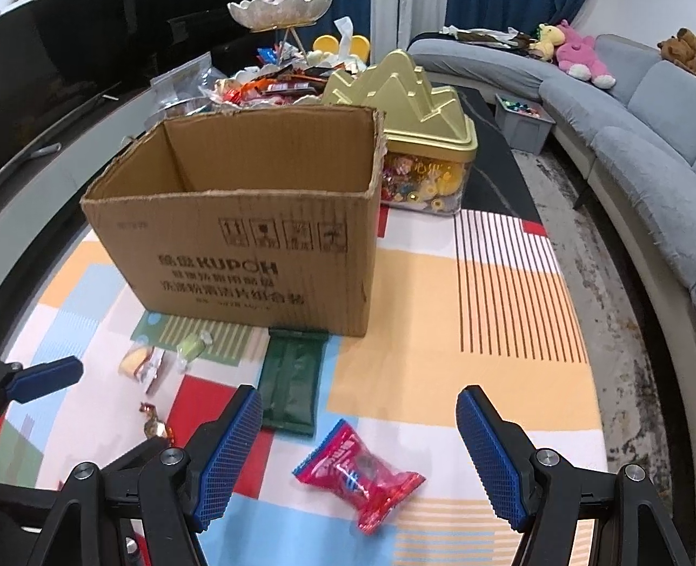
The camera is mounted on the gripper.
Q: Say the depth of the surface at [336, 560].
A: I'd estimate 16.8 cm.
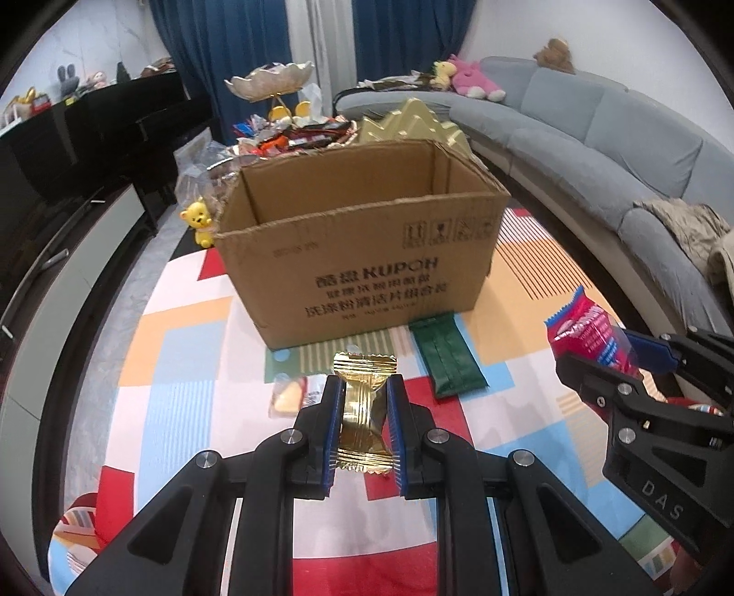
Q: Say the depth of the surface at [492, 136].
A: I'd estimate 113.4 cm.
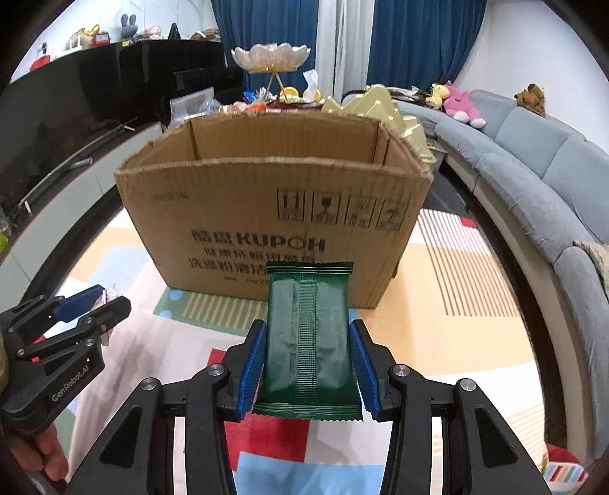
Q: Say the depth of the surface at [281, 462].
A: I'd estimate 12.9 cm.
